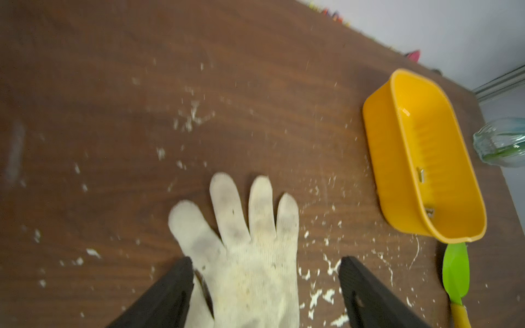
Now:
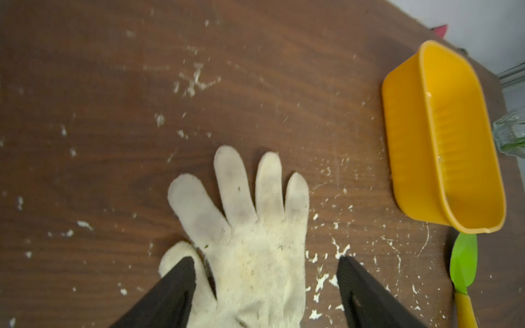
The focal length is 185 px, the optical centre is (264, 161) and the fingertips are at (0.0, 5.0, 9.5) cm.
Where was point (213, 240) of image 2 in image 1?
[210, 262]
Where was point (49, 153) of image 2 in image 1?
[64, 189]
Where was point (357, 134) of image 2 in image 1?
[342, 154]
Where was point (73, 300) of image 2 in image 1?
[80, 324]
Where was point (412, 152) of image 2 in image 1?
[392, 168]
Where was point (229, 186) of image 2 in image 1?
[224, 209]
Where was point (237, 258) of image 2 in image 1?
[232, 278]
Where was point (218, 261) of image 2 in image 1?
[214, 282]
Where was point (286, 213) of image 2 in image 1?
[277, 232]
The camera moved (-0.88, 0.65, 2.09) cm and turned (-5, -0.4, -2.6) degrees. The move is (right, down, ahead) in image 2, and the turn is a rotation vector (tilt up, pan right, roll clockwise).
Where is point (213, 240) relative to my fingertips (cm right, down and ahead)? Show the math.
Match in image 1: (210, 262)
Lens distortion: small
Corrected for the turn = (210, 262) rotated by (5, 0.4, 2.6) degrees = (210, 239)
Parallax in x = 210 − 213 = -3 px, too small to triangulate
Depth by eye ≈ 16.1 cm
Right of the camera ≈ -4.4 cm
Down from the camera ≈ 6.4 cm
From the fingertips = (right, down, depth) − fingertips = (-4.4, 6.4, 16.1) − (0.0, 5.0, 9.5) = (-4.4, 1.4, 6.6) cm
Between the fingers? no
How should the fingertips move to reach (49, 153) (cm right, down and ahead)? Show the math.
Match in image 1: (64, 189)
Lens distortion: small
Corrected for the turn = (64, 189) rotated by (5, 0.4, 2.6) degrees = (68, 164)
Parallax in x = 68 − 49 = 19 px
Pixels from centre = 68 − 264 = -196 px
Depth = (focal length × move right − pixels from centre × move ahead) / parallax = (185 × (-0.88) − (-196) × 2.09) / 19 = (-162.8 − (-409.64)) / 19 = 246.84 / 19 = 13.0 cm
Right of the camera = (x − centre x) × depth / focal length = (49 − 264) × 13.0 / 185 = -15.1 cm
Down from the camera = (y − centre y) × depth / focal length = (153 − 161) × 13.0 / 185 = -0.6 cm
From the fingertips = (right, down, depth) − fingertips = (-15.1, -0.6, 13.0) − (0.0, 5.0, 9.5) = (-15.1, -5.6, 3.5) cm
Between the fingers? no
